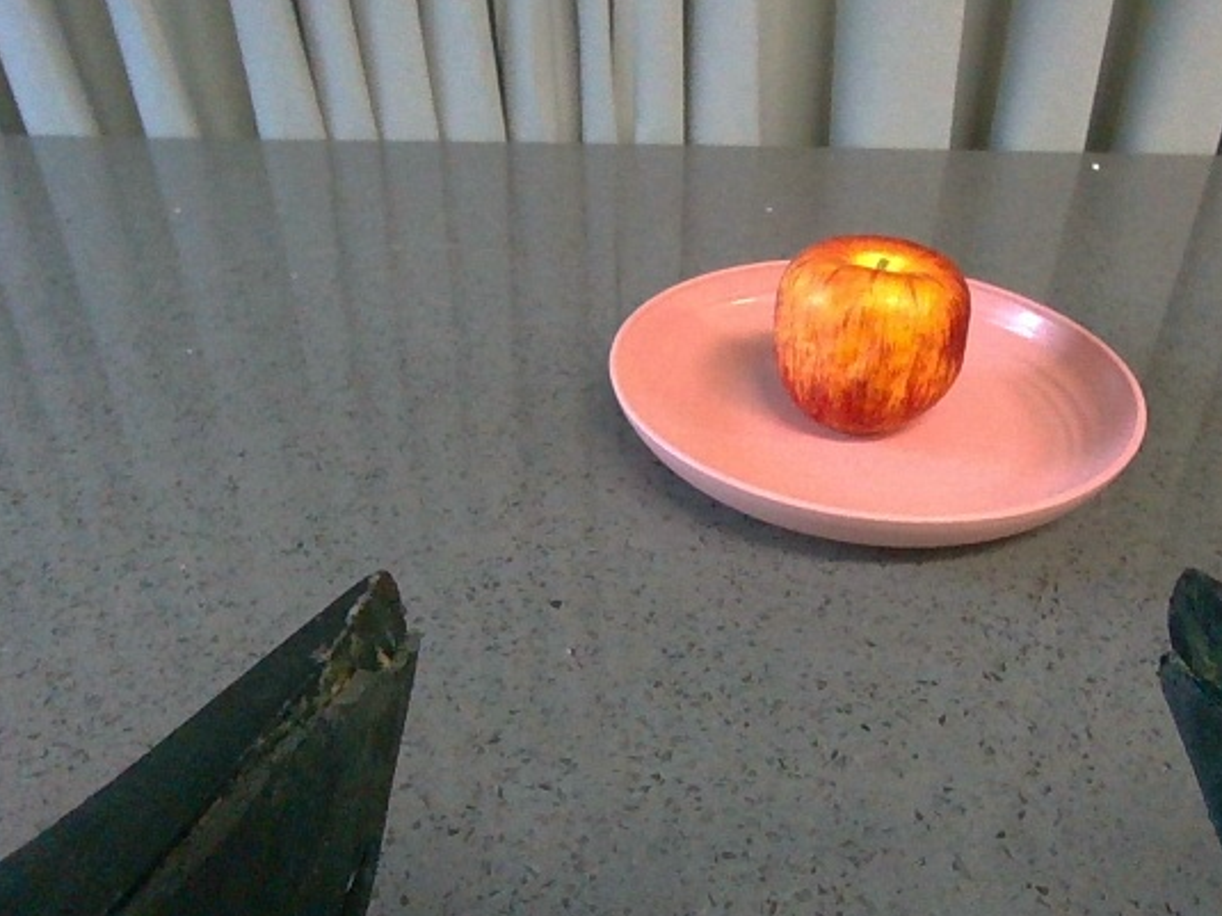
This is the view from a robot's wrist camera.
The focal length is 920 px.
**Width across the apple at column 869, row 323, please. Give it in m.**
Around 0.066 metres.

